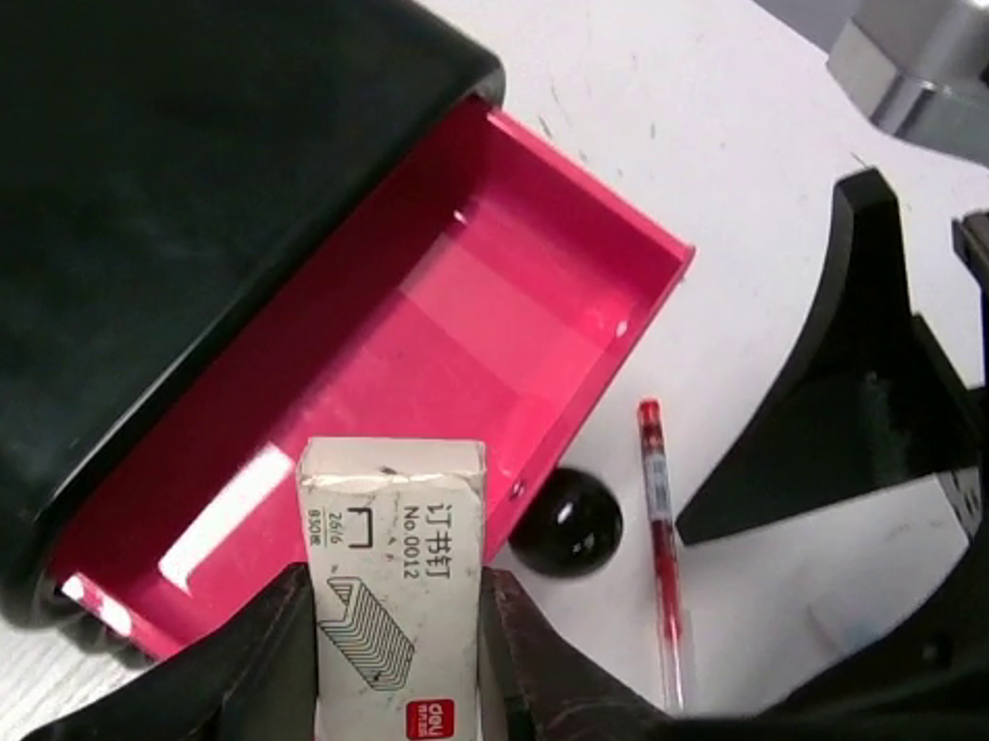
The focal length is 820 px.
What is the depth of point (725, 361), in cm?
40.6
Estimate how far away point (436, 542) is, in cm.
12.9
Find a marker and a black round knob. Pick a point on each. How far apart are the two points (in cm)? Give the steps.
Marker: pixel (650, 415), depth ≈ 38.4 cm
Black round knob: pixel (567, 533), depth ≈ 21.5 cm
Offset in the image plane ≈ 8.3 cm
Depth offset = 38.4 − 21.5 = 16.9 cm
Straight-line distance = √(offset in the image plane² + depth offset²) = √(8.3² + 16.9²) = 18.8 cm
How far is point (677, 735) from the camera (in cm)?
3.9
